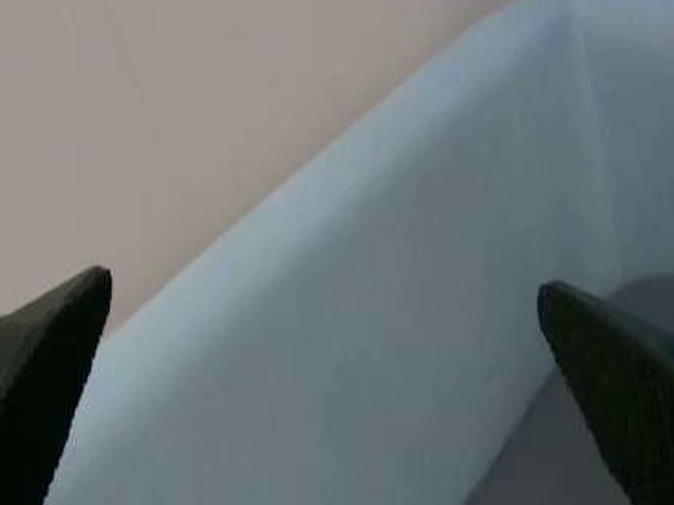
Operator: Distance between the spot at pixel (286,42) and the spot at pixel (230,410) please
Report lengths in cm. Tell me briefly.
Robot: Roughly 36.2 cm in a straight line.
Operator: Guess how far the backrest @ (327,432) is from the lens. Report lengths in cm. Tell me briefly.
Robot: Maybe 54.3 cm.
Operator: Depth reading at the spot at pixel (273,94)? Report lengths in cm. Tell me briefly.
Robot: 65.3 cm, roughly.
